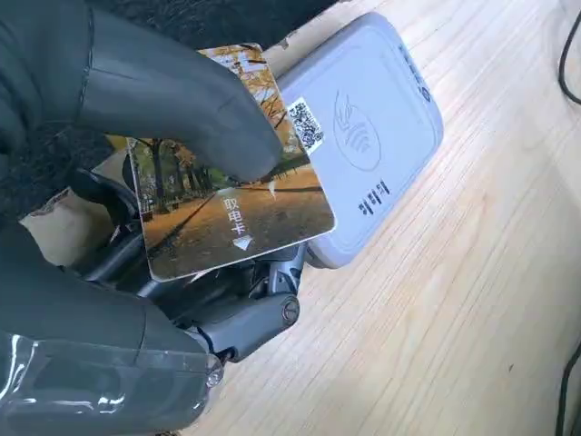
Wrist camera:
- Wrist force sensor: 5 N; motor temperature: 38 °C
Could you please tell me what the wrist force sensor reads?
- 5 N
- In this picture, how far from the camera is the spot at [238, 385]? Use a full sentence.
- The range from the camera to the spot at [238, 385] is 17.4 cm.
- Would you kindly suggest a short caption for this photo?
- Robot hand presenting a card to a reader
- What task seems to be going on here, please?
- The robot hand seems to be holding a card at a card reader.
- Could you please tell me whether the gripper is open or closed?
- Closed on an object
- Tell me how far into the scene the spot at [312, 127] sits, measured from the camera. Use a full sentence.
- The spot at [312, 127] lies at roughly 17.8 cm from the camera.
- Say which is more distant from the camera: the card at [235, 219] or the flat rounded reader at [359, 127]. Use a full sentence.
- Given the card at [235, 219] and the flat rounded reader at [359, 127], the farther one from the lens is the flat rounded reader.
